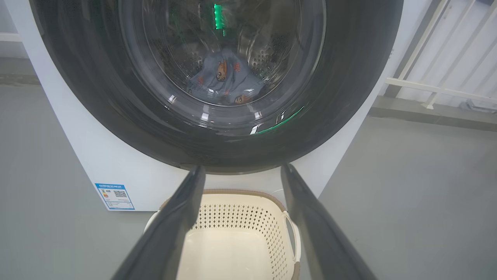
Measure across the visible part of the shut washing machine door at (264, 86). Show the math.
Physical size ≈ 45.0 cm
Edge pixels: (68, 86), (373, 86)
Size in pixels = 373 - 68 = 305 px
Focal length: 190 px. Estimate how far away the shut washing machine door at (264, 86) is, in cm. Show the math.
Depth = focal length × physical size / size in pixels = 190 × 45.0 / 305 = 28.0 cm
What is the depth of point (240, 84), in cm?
41.8
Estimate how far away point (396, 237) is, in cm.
54.2
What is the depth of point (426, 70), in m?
1.206
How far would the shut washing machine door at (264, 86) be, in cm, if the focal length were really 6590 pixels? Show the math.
Depth = focal length × physical size / size in pixels = 6590 × 45.0 / 305 = 972.3 cm
